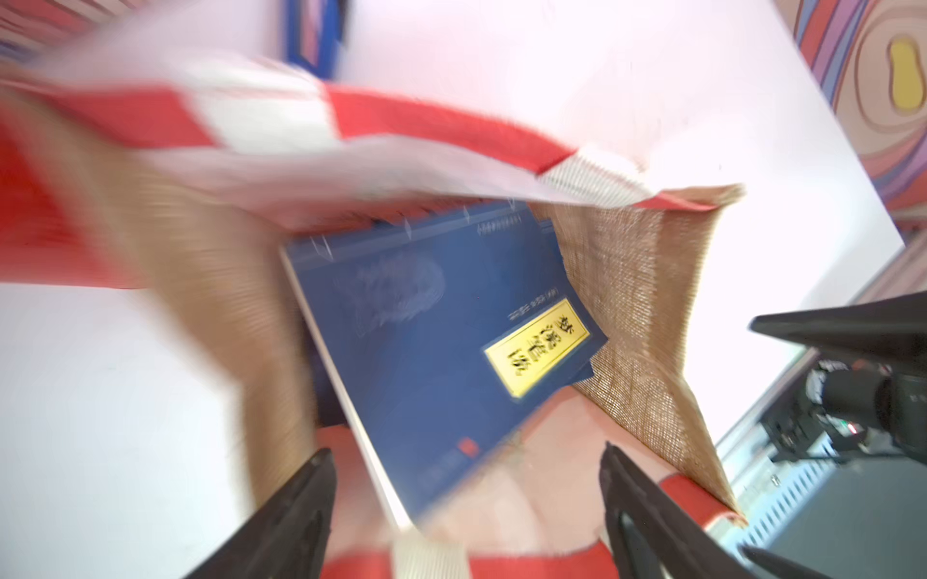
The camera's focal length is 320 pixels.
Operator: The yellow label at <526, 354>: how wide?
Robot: About 32 millimeters, judging by the image.
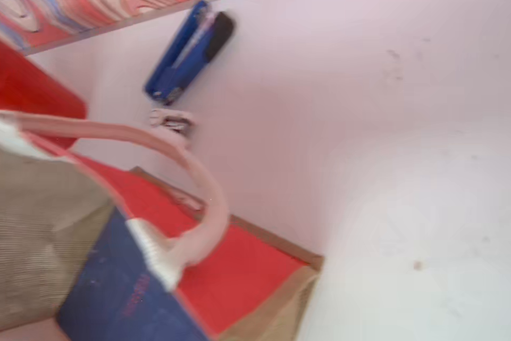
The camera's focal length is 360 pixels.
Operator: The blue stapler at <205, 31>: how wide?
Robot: About 56 millimeters, judging by the image.
